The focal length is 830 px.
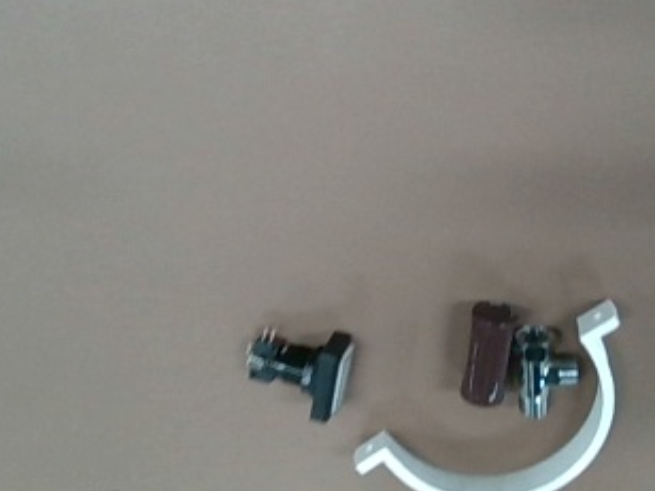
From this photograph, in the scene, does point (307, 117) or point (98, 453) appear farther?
point (98, 453)

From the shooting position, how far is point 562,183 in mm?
478

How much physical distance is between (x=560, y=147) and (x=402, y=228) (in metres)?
0.106

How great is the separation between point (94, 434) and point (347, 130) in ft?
0.918

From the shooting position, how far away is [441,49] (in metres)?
0.458

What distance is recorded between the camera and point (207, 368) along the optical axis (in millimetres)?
555

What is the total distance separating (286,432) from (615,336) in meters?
0.229

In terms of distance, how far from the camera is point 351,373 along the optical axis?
543 millimetres

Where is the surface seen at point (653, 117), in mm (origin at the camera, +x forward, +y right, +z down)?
(456, 188, -74)

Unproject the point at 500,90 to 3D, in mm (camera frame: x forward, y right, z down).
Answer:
(462, 99, -89)

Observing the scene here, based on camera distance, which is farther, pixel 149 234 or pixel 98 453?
pixel 98 453

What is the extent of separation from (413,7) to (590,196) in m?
0.152

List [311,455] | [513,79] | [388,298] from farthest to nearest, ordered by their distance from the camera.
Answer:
[311,455], [388,298], [513,79]

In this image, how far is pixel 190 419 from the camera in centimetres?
57.2

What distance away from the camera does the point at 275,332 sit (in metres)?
0.538

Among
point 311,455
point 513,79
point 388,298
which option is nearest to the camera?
point 513,79

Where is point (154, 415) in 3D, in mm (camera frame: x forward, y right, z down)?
(574, -115, 115)

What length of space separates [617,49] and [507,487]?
297 mm

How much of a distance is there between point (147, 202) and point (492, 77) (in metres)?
0.220

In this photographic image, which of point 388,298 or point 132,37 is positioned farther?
point 388,298

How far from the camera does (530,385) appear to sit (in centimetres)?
51.1

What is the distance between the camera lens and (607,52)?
0.446m

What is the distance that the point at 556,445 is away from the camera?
1.790 feet
